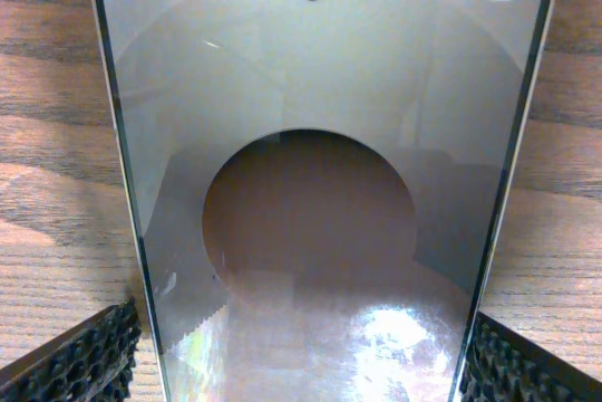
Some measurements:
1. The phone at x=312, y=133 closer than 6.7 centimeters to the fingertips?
yes
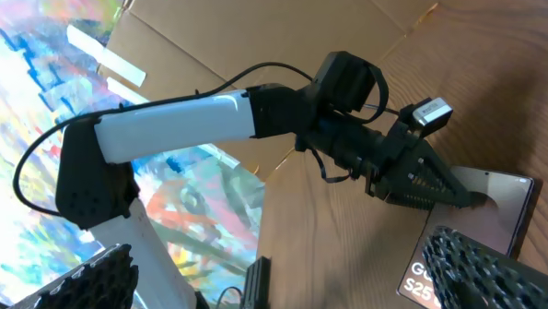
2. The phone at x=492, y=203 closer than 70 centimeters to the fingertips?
yes
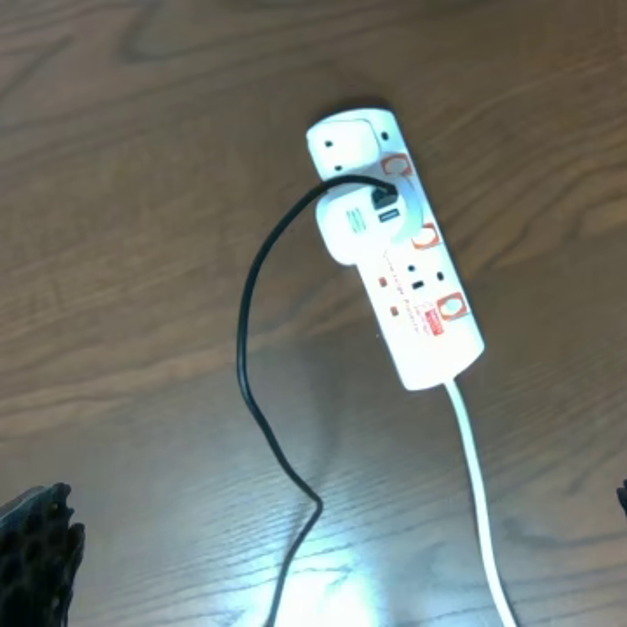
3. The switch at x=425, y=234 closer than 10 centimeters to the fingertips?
no
